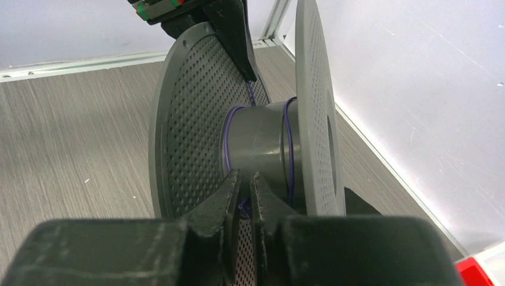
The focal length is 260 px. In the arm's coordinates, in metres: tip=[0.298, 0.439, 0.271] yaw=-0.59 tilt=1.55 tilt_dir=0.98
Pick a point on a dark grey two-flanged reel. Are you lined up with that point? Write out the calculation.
Dark grey two-flanged reel: at (220, 129)
Going straight down, the gripper lands at: (244, 177)
Gap right in the picture ≈ -0.018 m
Gap up in the picture ≈ 0.023 m
Picture right, in the arm's axes = (cos(yaw), sin(yaw)) = (cos(-0.59), sin(-0.59)) = (0.831, -0.556)
Picture up, in the arm's axes = (-sin(yaw), cos(yaw)) = (0.556, 0.831)
Move = gap right × picture right + gap up × picture up = -0.018 × (0.831, -0.556) + 0.023 × (0.556, 0.831) = (-0.002, 0.029) m
New position = tip + move = (0.298, 0.439) + (-0.002, 0.029) = (0.296, 0.468) m
Length of the move = √((-0.002)² + 0.029²) = 0.029 m
Lined up (within 0.02 m)? 0.029 ≥ 0.02, so no
